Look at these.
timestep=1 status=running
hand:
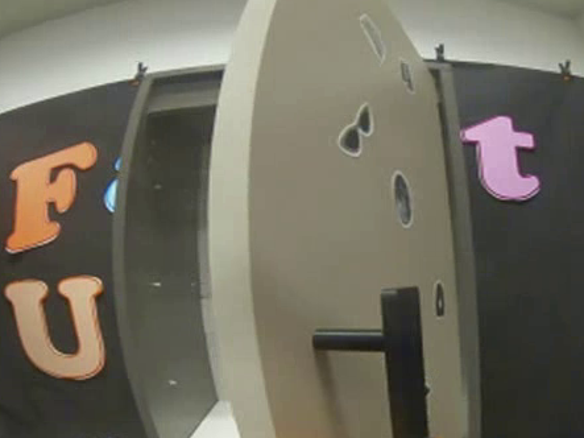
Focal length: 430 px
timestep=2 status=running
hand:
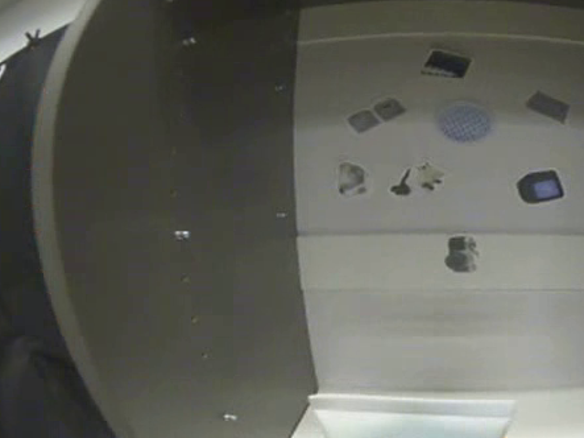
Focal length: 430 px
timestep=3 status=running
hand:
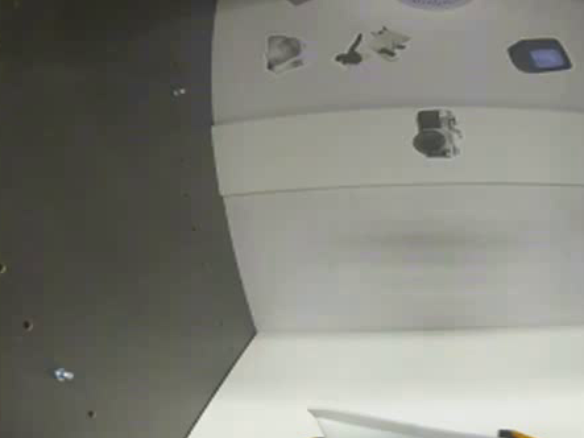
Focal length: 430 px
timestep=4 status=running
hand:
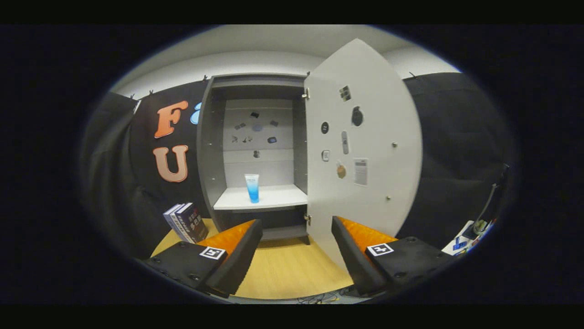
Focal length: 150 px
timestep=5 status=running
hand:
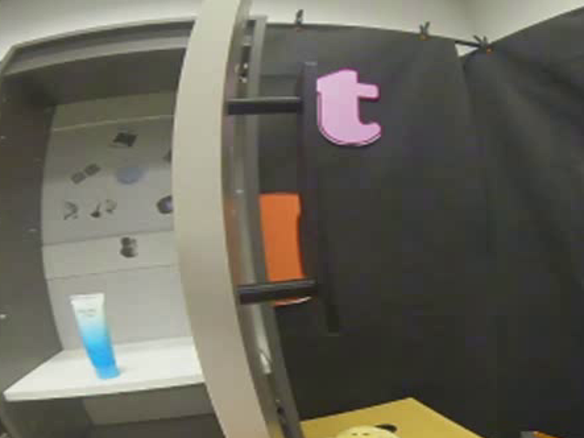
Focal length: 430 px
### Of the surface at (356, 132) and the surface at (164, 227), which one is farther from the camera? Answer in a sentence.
Of the pair the surface at (164, 227) and the surface at (356, 132), the one farther out is the surface at (356, 132).

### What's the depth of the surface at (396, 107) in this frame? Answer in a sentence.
The surface at (396, 107) is at a depth of 127.2 cm.

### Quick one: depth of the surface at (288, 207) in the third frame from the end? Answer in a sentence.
The distance from the camera to the surface at (288, 207) in the third frame from the end is 34.0 cm.

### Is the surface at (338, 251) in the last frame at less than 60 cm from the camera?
nope

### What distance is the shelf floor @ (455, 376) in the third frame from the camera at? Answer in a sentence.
The shelf floor @ (455, 376) in the third frame appears at a camera distance of 26.0 cm.

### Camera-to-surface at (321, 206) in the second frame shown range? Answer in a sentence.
The image puts the surface at (321, 206) in the second frame shown at a depth of 46.2 cm.

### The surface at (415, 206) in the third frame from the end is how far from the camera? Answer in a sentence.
The surface at (415, 206) in the third frame from the end is at a depth of 31.2 cm.

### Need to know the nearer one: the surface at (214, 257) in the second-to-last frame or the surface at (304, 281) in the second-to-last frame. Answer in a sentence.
Out of the surface at (214, 257) in the second-to-last frame and the surface at (304, 281) in the second-to-last frame, closest to the camera is the surface at (214, 257) in the second-to-last frame.

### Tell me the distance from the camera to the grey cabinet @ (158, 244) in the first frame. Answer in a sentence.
The range from the camera to the grey cabinet @ (158, 244) in the first frame is 59.0 cm.

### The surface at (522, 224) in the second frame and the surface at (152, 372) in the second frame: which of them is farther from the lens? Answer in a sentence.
Of the surface at (522, 224) in the second frame and the surface at (152, 372) in the second frame, the one farther from the camera is the surface at (522, 224) in the second frame.

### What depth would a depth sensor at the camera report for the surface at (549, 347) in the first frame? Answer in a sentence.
The image puts the surface at (549, 347) in the first frame at a depth of 97.3 cm.

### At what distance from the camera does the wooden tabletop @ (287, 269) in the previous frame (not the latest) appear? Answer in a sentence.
From the lens, the wooden tabletop @ (287, 269) in the previous frame (not the latest) is about 47.1 cm away.

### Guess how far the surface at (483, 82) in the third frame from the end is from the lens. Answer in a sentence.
The estimated depth of the surface at (483, 82) in the third frame from the end from the camera is 27.9 cm.

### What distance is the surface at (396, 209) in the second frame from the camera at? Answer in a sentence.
The surface at (396, 209) in the second frame has a depth from the camera of 43.6 cm.

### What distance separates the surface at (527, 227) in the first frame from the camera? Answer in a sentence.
Judging by eye, the surface at (527, 227) in the first frame is 105.9 cm from the camera.

